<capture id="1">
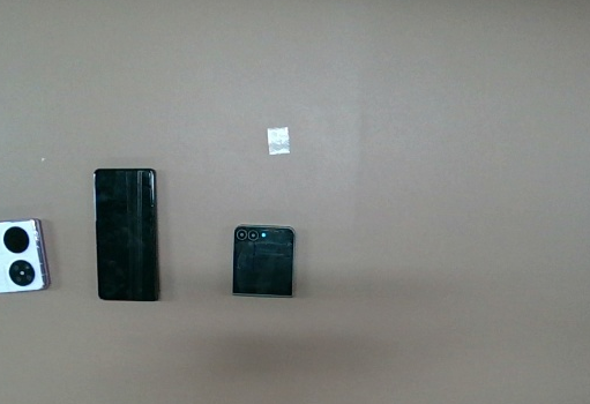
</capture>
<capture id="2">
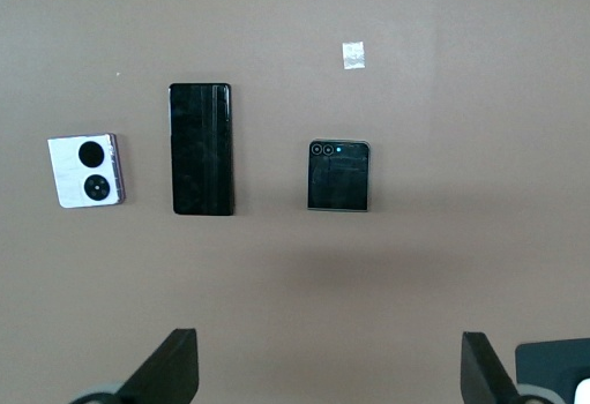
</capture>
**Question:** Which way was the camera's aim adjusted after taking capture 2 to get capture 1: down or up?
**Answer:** Up.

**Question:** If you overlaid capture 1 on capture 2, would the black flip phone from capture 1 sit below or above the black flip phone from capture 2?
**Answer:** Below.

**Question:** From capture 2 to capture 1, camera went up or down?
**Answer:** Up.

